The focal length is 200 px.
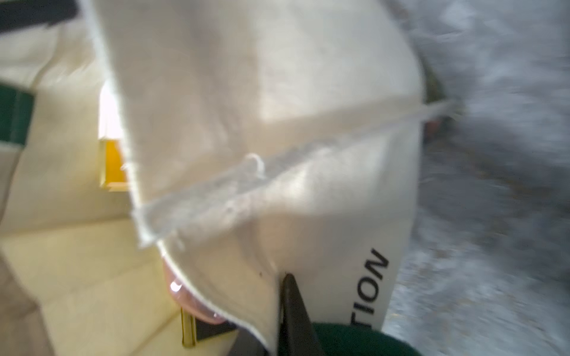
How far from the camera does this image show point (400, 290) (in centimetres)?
17.8

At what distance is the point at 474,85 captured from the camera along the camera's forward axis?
18.0cm

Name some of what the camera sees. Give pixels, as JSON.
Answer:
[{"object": "canvas", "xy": [247, 92]}]

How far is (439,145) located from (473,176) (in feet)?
0.116

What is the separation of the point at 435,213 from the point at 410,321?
3.53 inches

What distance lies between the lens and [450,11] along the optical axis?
20.1 centimetres

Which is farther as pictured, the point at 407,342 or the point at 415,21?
the point at 415,21

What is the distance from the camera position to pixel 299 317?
6.8 cm

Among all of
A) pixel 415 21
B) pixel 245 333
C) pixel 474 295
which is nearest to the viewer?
pixel 245 333

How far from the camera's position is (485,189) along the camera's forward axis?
16.4 cm

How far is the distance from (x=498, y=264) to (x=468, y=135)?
99mm

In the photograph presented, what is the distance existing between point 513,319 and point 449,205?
8.1cm

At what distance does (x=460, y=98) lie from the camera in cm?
18.3

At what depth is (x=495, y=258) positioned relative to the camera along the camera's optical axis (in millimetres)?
154

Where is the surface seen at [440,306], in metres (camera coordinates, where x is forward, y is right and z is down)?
(0.164, 0.134, 0.101)

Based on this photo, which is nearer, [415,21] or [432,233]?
[432,233]

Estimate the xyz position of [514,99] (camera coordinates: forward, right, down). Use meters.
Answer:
(0.166, 0.198, -0.059)

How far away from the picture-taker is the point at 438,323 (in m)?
0.163
